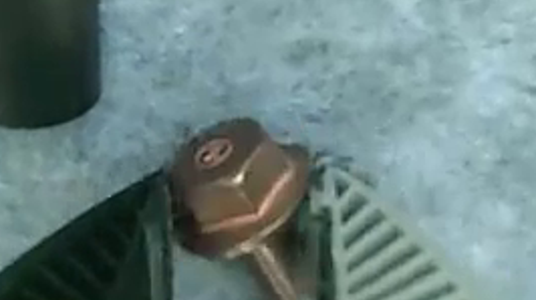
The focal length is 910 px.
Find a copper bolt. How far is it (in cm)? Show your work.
Pixel: (236, 180)
Edges: (180, 237), (291, 233)
Size in pixels = √((291 − 180)² + (237 − 233)²) = 111 px
True size ≈ 1.5 cm
Depth = focal length × true size ÷ size in pixels = 910 × 1.5 ÷ 111 = 12.3 cm
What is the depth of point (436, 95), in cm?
11.8
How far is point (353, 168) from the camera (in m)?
0.125
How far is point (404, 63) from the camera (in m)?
0.117
